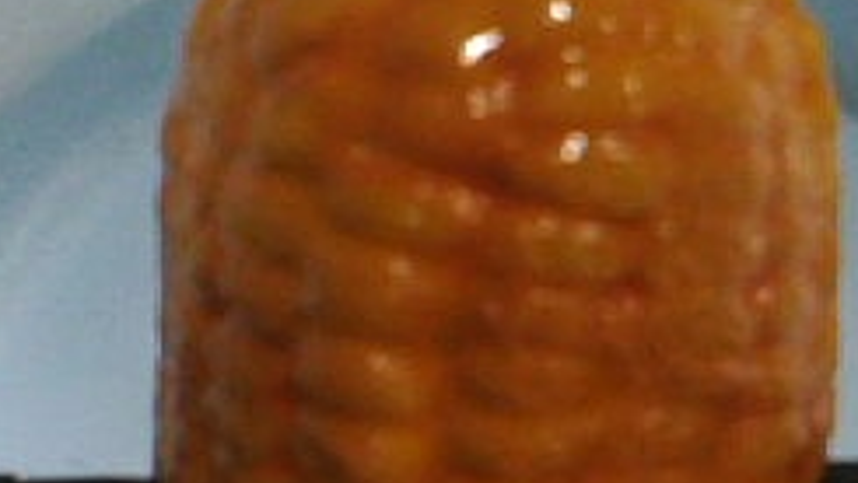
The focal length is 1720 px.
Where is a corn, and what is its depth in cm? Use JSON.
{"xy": [495, 383], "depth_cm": 10.0}
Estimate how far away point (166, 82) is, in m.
0.23
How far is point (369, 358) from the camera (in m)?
0.10
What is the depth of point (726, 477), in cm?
10.6
